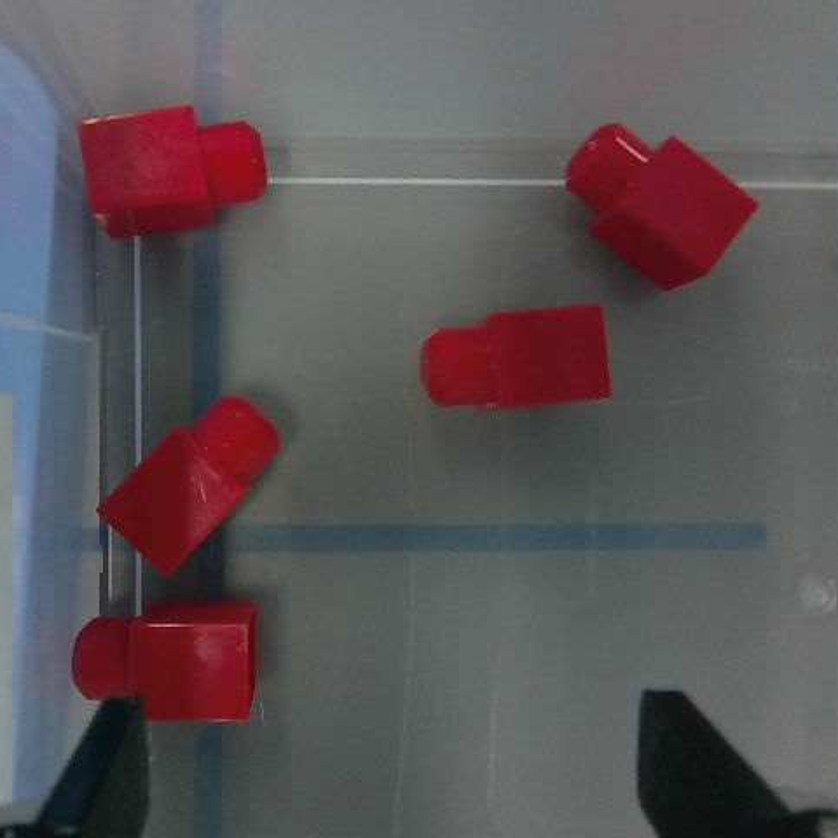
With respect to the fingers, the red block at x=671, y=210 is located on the right.
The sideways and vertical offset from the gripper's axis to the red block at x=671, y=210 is 9.9 cm to the right and 11.4 cm up.
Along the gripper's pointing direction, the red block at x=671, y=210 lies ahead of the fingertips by 11.6 cm.
